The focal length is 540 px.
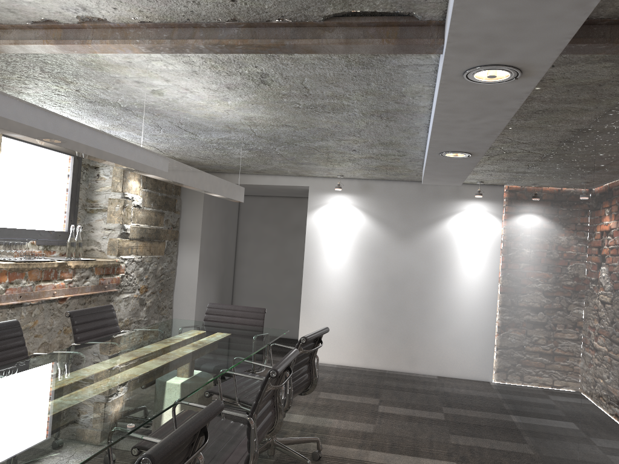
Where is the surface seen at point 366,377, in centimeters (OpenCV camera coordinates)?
(59, 153, 564)

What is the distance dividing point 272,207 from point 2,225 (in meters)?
4.01

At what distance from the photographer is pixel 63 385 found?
7.02 ft

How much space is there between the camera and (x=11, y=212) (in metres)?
4.33

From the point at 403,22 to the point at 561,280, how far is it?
7.51 feet

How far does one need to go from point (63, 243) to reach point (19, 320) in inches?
46.0

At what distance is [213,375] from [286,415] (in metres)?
1.90

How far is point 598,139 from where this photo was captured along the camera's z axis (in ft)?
9.58

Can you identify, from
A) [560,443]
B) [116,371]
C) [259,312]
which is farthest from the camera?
[259,312]

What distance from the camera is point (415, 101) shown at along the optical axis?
2.87 m

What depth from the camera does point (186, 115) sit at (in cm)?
358

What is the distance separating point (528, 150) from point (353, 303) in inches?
111

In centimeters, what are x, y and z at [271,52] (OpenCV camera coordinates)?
(-15, -69, 205)

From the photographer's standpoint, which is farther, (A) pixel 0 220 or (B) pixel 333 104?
(A) pixel 0 220

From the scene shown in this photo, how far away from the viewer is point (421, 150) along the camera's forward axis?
4.22m

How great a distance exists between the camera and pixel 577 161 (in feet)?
10.7

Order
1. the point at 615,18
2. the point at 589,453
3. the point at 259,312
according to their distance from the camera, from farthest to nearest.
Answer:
the point at 259,312 > the point at 589,453 > the point at 615,18

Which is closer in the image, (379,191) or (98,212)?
(98,212)

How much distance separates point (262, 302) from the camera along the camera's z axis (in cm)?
774

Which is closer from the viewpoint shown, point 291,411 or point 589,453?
point 589,453

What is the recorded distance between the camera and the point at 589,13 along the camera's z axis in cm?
145

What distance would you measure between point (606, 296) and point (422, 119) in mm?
1409

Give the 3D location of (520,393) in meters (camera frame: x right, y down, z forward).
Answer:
(1.74, 1.33, 4.42)
